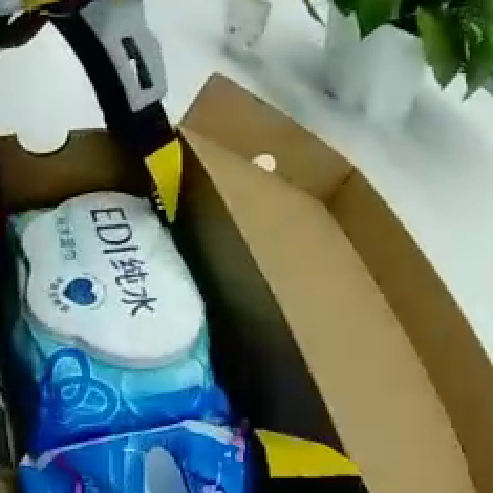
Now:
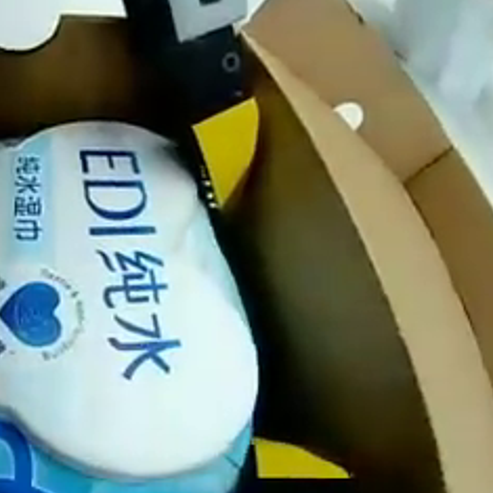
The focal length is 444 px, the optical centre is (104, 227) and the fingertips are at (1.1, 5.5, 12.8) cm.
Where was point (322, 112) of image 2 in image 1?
[238, 166]
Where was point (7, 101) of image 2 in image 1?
[41, 184]
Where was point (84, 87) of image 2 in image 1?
[85, 172]
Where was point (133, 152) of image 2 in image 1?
[120, 208]
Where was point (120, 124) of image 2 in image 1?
[110, 192]
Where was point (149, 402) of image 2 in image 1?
[147, 327]
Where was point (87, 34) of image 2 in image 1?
[84, 140]
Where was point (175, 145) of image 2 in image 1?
[146, 201]
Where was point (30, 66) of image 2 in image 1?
[52, 162]
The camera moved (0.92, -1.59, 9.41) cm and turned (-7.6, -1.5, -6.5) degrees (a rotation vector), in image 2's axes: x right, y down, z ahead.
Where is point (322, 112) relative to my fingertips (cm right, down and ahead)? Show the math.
Match in image 1: (238, 166)
Lens distortion: too large to triangulate
Estimated depth ~ 14.1 cm
Right of the camera ~ 7.8 cm
Down from the camera ~ -4.1 cm
From the fingertips = (right, down, depth) - fingertips = (7.8, -4.1, 14.1) - (1.1, 5.5, 12.8) = (6.7, -9.6, 1.3) cm
Would the fingertips close on that exact spot? no
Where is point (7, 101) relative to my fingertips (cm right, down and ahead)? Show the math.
Match in image 1: (41, 184)
Lens distortion: too large to triangulate
Estimated depth ~ 14.8 cm
Right of the camera ~ -3.4 cm
Down from the camera ~ -4.4 cm
From the fingertips = (right, down, depth) - fingertips = (-3.4, -4.4, 14.8) - (1.1, 5.5, 12.8) = (-4.5, -9.9, 2.0) cm
Would the fingertips close on that exact spot? no
